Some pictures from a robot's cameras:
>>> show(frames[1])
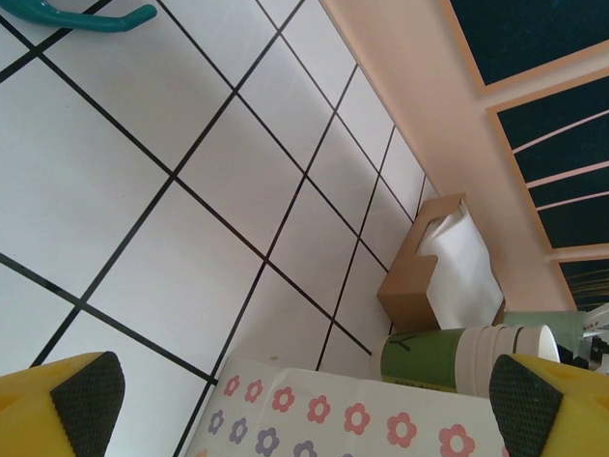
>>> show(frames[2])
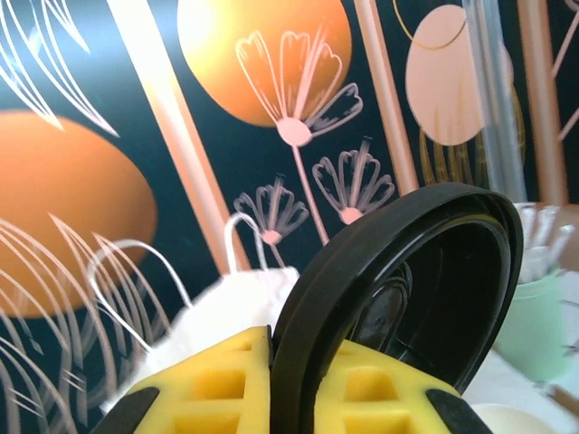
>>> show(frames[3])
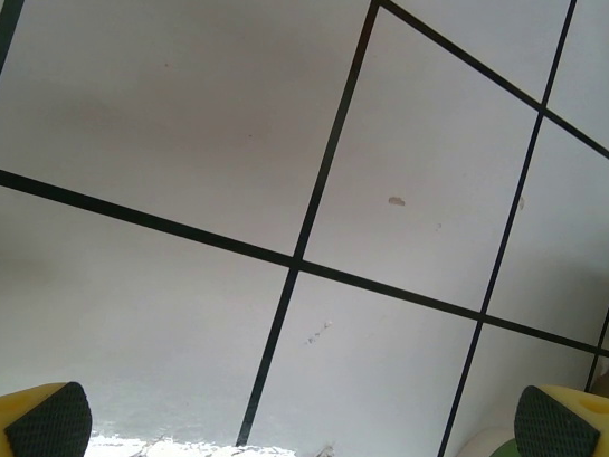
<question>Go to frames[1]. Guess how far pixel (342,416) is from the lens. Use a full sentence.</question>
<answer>The distance from the camera to pixel (342,416) is 189 mm.</answer>
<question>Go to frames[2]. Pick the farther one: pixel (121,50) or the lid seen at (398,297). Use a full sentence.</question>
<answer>Depth comparison of pixel (121,50) and the lid seen at (398,297): the farther is pixel (121,50).</answer>
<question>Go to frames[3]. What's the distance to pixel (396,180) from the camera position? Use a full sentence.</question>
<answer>Judging by eye, pixel (396,180) is 172 mm from the camera.</answer>
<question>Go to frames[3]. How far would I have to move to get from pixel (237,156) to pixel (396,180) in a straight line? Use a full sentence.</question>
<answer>The vector from pixel (237,156) to pixel (396,180) has a length of 64 mm.</answer>
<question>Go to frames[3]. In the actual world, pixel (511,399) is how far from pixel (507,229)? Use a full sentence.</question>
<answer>The Euclidean distance from pixel (511,399) to pixel (507,229) measures 86 mm.</answer>
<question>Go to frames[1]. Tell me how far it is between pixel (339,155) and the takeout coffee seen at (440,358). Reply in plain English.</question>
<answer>Straight-line distance, pixel (339,155) to the takeout coffee seen at (440,358): 225 mm.</answer>
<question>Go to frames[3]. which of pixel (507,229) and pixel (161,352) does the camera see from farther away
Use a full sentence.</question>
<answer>As for pixel (507,229) and pixel (161,352), the farther away is pixel (507,229).</answer>
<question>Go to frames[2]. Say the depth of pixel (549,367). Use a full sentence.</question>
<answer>The distance from the camera to pixel (549,367) is 478 mm.</answer>
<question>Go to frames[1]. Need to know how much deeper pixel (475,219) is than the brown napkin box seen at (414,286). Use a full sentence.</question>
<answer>Relative to the brown napkin box seen at (414,286), pixel (475,219) is further back by 265 mm.</answer>
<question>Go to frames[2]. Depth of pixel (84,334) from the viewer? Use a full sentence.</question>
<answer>From the lens, pixel (84,334) is about 436 mm away.</answer>
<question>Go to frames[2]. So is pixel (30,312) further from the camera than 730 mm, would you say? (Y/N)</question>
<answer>N</answer>
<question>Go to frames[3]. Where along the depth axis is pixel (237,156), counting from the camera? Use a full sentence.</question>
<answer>The image puts pixel (237,156) at a depth of 143 mm.</answer>
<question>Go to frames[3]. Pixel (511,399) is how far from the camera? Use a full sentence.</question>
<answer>The distance between the lens and pixel (511,399) is 217 mm.</answer>
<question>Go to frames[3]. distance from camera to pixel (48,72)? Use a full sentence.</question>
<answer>The distance between the camera and pixel (48,72) comes out to 117 mm.</answer>
